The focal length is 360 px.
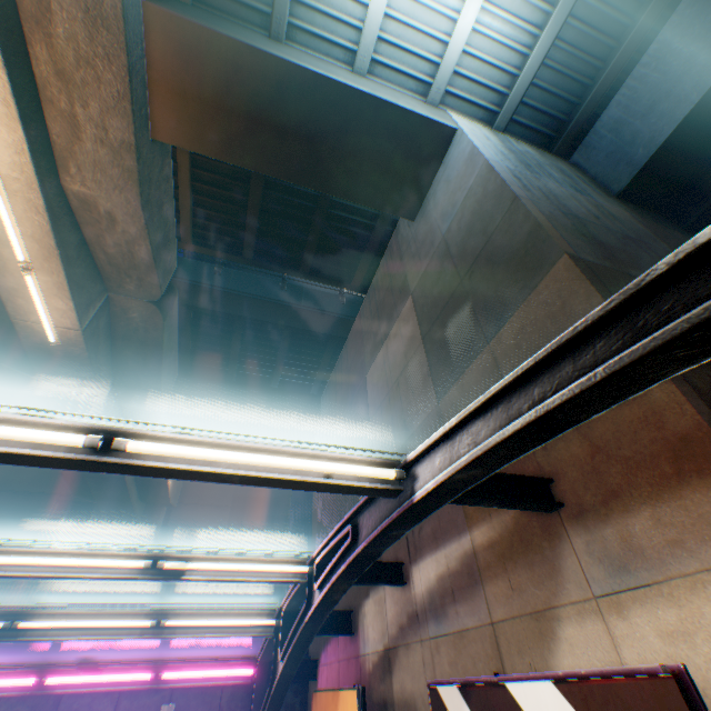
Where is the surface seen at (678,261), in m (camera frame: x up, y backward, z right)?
(0.36, -1.37, 1.24)

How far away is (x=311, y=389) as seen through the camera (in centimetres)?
1552

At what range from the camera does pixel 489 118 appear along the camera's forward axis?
8617 mm

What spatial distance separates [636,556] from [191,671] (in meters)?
10.4

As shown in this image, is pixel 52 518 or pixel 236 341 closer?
pixel 236 341

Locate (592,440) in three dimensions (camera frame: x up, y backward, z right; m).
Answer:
(-0.78, -3.26, 2.18)

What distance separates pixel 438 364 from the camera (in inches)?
247

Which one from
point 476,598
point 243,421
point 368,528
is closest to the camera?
point 368,528

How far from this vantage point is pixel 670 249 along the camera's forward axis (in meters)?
5.98

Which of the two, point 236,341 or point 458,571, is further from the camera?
point 236,341

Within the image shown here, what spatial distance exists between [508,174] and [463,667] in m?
6.94

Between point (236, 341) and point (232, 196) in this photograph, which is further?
point (236, 341)

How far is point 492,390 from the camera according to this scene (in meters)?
2.27

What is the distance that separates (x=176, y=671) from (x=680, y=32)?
695 inches

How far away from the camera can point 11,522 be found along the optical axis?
26.0m

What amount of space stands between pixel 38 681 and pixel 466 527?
397 inches

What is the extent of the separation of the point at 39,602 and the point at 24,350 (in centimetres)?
701

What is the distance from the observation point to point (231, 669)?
8891mm

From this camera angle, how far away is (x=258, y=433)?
15.6m

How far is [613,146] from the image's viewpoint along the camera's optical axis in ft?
26.2

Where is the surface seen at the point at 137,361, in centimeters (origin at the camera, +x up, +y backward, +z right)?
(-19, -1128, -693)

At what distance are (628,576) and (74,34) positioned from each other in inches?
378

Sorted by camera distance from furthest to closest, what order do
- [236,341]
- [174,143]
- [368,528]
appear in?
1. [236,341]
2. [174,143]
3. [368,528]
